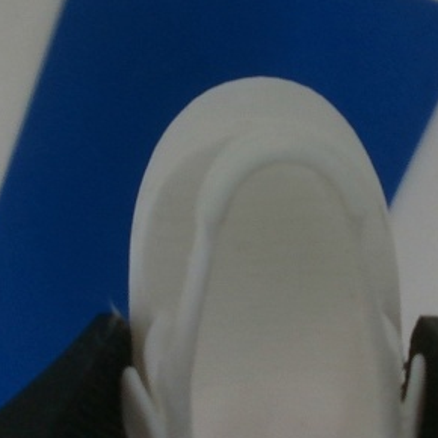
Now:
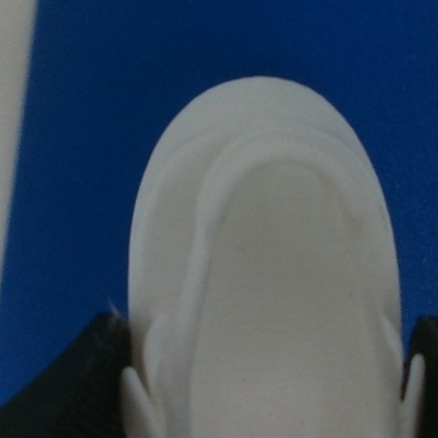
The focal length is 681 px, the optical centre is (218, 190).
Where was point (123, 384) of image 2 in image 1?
on the gripper
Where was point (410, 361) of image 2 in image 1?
on the gripper
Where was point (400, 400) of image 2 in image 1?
on the gripper
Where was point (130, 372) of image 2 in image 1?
on the gripper
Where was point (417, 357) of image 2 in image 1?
on the gripper
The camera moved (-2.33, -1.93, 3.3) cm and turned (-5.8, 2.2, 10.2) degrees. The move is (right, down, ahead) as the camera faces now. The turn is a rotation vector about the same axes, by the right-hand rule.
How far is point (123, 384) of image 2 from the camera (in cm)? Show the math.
In image 1: it moves with the camera, so can't triangulate
Depth ≈ 11.1 cm
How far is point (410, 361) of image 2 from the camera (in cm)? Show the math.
In image 1: it moves with the camera, so can't triangulate
Depth ≈ 11.5 cm
